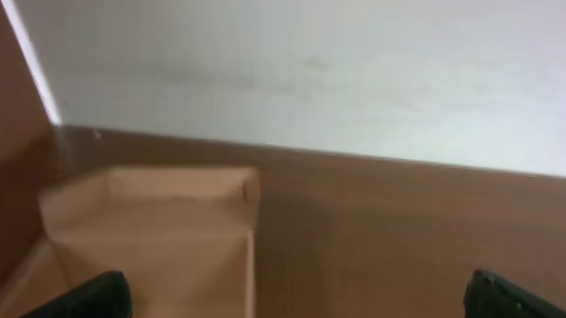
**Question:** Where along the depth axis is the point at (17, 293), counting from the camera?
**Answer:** approx. 283 mm

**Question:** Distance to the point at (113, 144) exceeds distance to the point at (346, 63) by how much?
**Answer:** approx. 103 mm

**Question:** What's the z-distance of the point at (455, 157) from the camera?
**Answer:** approx. 616 mm

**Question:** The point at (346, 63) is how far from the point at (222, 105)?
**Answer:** approx. 236 mm

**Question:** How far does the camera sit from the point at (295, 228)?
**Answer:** approx. 486 mm

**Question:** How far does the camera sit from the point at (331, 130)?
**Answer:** approx. 629 mm

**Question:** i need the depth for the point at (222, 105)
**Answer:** approx. 640 mm

